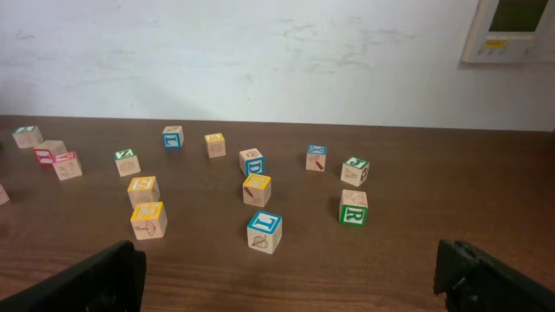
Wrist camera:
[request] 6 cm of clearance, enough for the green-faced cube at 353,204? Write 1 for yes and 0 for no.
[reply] 1
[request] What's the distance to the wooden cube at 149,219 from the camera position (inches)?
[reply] Somewhere near 12.4 in.
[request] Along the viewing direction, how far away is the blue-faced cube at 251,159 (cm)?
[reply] The depth is 43.3 cm.
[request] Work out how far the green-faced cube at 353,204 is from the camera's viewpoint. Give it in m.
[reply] 0.339 m from the camera.
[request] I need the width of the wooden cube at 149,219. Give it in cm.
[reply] Close to 3.8 cm.
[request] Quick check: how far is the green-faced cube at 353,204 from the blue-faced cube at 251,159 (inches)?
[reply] Close to 6.7 in.
